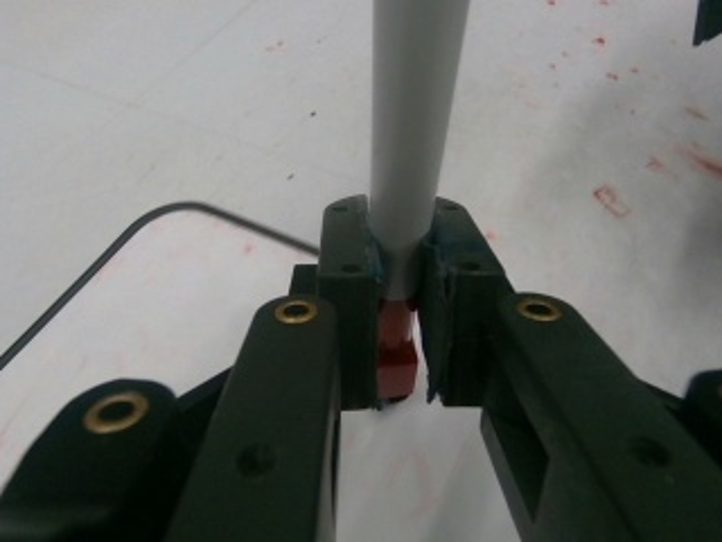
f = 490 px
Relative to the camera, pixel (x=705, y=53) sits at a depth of 22.0 centimeters.
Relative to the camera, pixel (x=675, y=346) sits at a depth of 13.6 centimeters.
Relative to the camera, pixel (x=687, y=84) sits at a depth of 20.6 centimeters.
